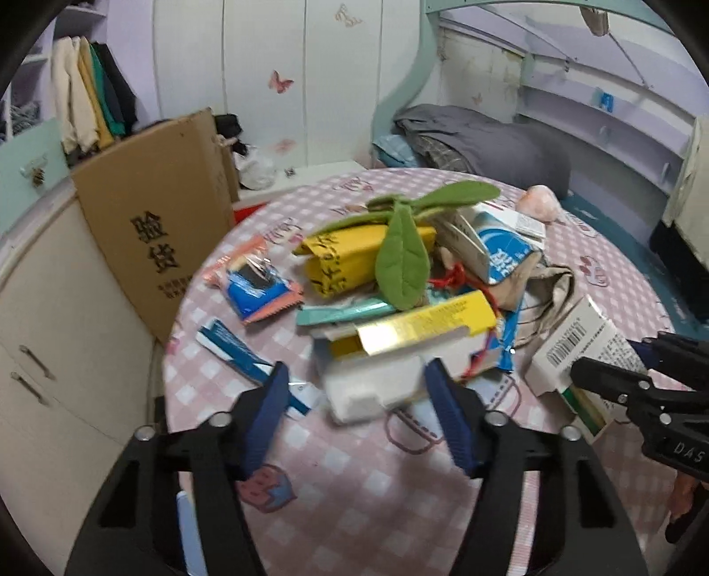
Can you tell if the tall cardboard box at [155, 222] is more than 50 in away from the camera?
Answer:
no
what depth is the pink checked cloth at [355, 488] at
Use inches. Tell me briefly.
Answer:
4.2 in from the camera.
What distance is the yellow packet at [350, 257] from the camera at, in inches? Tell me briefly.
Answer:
Somewhere near 6.6 in.
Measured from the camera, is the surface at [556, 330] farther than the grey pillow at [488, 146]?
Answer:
no
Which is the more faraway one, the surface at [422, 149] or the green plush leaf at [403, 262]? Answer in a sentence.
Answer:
The surface at [422, 149] sits farther back.
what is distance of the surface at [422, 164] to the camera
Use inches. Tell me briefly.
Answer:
Roughly 44.3 in from the viewpoint.
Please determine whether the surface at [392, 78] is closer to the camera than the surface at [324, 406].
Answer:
no
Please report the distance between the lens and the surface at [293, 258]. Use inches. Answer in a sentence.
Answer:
It's about 9.2 in away.
